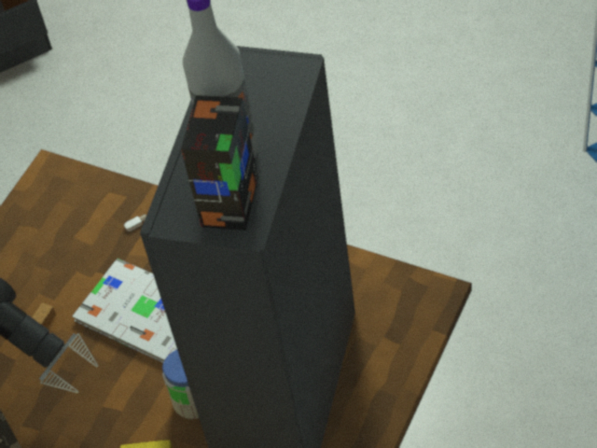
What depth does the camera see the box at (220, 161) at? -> Approx. 1.73 metres.
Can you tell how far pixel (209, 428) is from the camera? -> Approx. 2.27 metres.
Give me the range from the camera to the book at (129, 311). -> Approx. 2.60 metres.
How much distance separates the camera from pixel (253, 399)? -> Approx. 2.15 metres.
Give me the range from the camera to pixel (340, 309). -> Approx. 2.41 metres.
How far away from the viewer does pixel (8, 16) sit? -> Approx. 3.84 metres.
